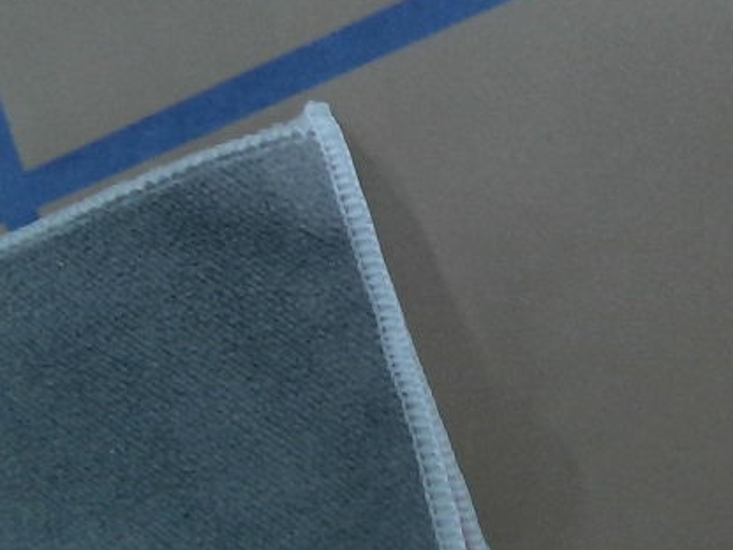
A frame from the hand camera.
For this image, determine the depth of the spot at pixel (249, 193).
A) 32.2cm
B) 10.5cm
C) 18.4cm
C
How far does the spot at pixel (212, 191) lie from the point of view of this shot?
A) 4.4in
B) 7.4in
B
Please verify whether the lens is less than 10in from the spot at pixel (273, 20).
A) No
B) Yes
B
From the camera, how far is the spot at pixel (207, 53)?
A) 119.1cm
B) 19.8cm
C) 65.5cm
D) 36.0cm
B
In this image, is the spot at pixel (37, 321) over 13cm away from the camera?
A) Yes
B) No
A
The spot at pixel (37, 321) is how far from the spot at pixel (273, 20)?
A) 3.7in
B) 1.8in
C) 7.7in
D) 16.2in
A
